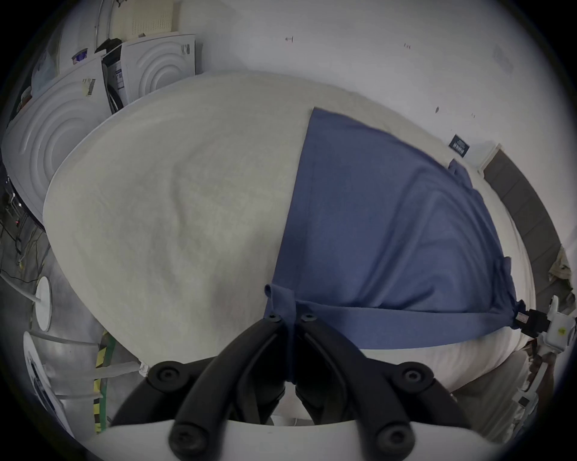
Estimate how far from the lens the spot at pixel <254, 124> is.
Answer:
Looks like 10.2 in.
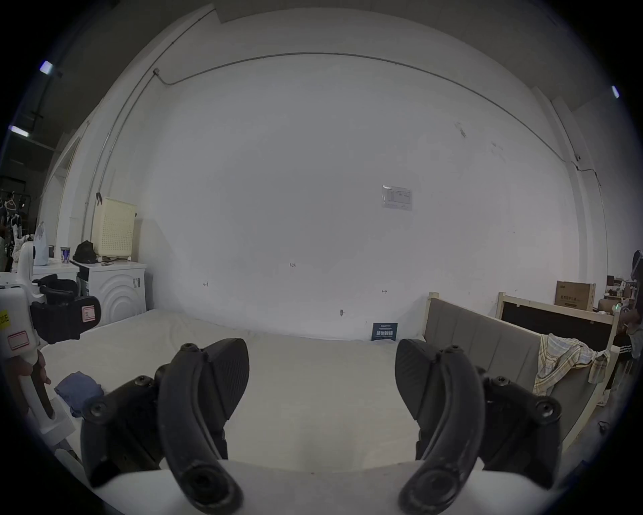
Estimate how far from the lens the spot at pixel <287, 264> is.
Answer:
Looks like 47.8 in.
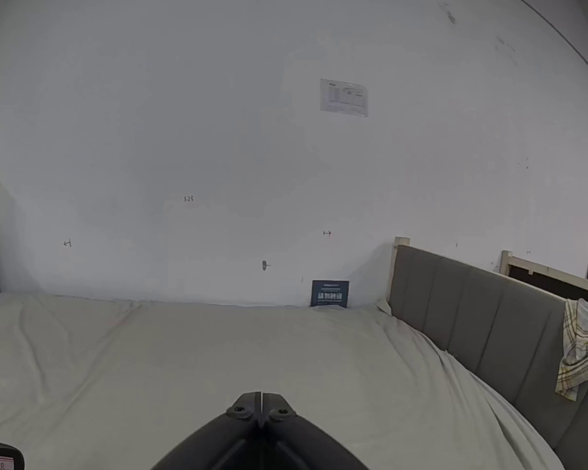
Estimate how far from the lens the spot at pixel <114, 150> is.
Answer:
Looks like 41.7 in.
